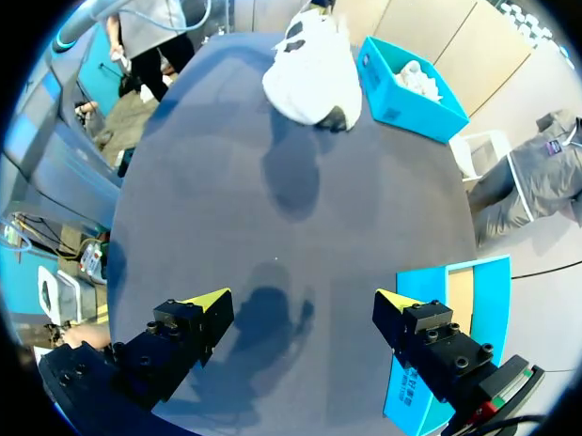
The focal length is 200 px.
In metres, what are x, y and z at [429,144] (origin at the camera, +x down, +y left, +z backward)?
(-0.235, -0.427, -0.478)

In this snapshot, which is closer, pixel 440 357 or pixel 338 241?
pixel 440 357

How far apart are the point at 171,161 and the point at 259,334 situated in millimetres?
408

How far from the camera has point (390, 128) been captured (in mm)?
471

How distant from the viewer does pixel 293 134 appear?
427mm

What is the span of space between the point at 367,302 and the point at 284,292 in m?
0.16

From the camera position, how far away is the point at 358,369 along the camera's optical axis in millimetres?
292

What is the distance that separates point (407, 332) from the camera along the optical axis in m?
0.07

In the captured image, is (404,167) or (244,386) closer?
(244,386)

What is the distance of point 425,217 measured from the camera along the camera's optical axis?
1.313 ft

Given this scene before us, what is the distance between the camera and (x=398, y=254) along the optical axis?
368 millimetres

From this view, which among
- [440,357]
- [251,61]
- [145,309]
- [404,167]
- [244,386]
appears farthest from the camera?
[251,61]

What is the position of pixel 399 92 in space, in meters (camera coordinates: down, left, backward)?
(-0.310, -0.257, -0.359)

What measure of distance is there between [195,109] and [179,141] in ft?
0.37

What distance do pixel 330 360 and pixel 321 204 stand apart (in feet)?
1.01

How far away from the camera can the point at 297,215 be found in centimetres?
37.2

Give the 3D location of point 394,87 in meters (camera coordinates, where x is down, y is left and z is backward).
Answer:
(-0.318, -0.243, -0.354)

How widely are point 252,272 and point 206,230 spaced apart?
11.6 cm

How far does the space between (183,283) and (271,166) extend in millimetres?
288

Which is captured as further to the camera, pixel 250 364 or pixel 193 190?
pixel 193 190

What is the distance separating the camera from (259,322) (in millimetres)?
310

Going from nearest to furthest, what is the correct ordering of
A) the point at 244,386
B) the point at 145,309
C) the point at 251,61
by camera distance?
the point at 244,386 → the point at 145,309 → the point at 251,61

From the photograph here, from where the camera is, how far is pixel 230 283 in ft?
1.07
